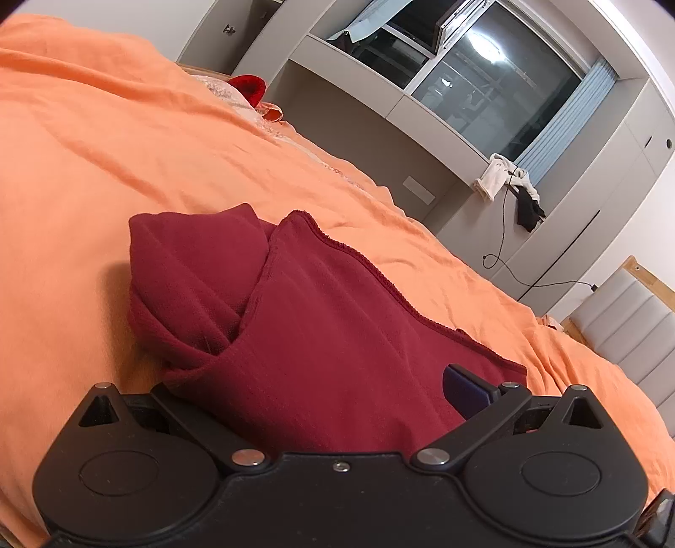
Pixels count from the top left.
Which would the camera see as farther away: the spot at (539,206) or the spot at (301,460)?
Of the spot at (539,206) and the spot at (301,460), the more distant from the viewpoint is the spot at (539,206).
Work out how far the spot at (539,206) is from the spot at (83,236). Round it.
From the spot at (539,206) to the spot at (83,236) it is 218cm.
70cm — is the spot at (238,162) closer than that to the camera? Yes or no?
yes
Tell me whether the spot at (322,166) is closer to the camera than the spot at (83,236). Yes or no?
no
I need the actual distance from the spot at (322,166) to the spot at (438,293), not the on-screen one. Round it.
From the spot at (322,166) to the spot at (438,293) it is 32cm.
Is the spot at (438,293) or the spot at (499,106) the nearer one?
Between the spot at (438,293) and the spot at (499,106), the one that comes first in depth is the spot at (438,293).
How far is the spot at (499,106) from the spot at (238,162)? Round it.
distance from the spot at (499,106) to the spot at (238,162) is roughly 276cm
